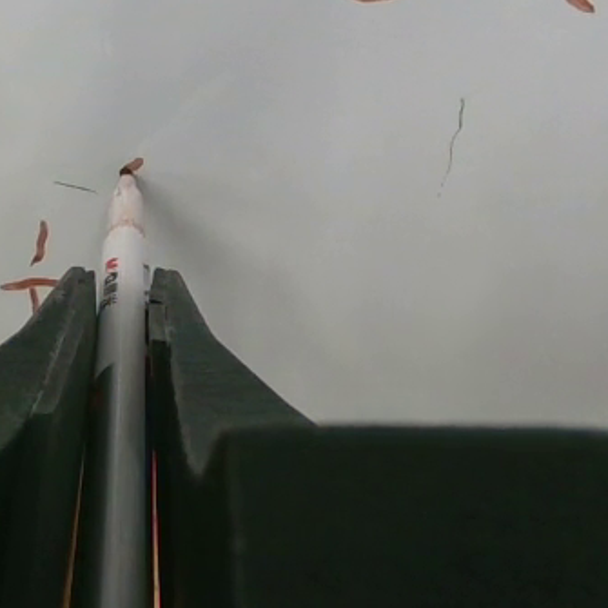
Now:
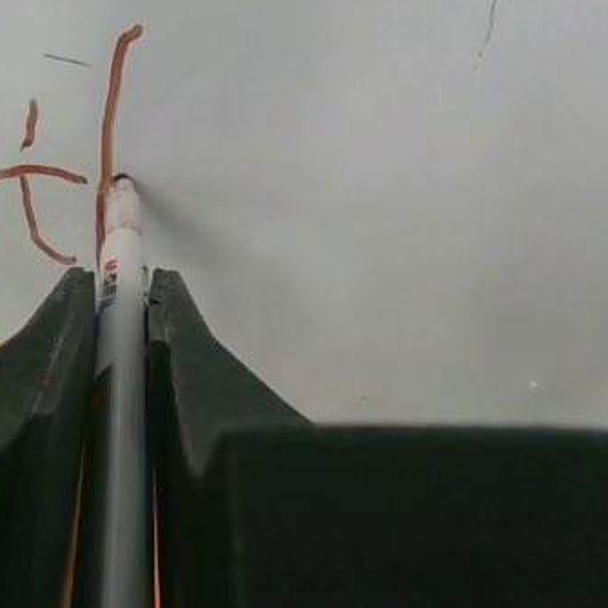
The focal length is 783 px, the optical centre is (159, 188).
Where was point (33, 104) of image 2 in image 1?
[43, 224]
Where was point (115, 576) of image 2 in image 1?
on the gripper
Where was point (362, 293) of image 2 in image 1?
[345, 391]
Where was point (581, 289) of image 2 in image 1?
[544, 388]
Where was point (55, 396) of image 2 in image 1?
on the gripper
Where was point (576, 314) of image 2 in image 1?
[540, 411]
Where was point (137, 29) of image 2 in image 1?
[137, 159]
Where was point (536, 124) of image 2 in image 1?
[493, 243]
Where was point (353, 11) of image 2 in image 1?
[328, 147]
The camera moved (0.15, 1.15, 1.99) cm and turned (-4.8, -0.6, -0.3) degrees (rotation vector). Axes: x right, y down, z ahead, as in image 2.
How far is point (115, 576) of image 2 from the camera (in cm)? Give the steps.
In image 1: it moves with the camera, so can't triangulate
Estimated depth ≈ 8.4 cm
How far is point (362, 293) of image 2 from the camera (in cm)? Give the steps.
In image 1: (345, 391)
Lens distortion: small
With the camera's turn undone = (345, 391) rotated by (4.8, 0.6, 0.3) degrees = (349, 324)
Shift in y = 324 − 293 = 31 px
Pixels from centre = 324 − 188 = 136 px
Depth = (focal length × move down − pixels from centre × move ahead) ÷ shift = (783 × 1.15 − 136 × 1.99) ÷ 31 = (900.45 − 270.64) ÷ 31 = 629.81 ÷ 31 = 20.3 cm
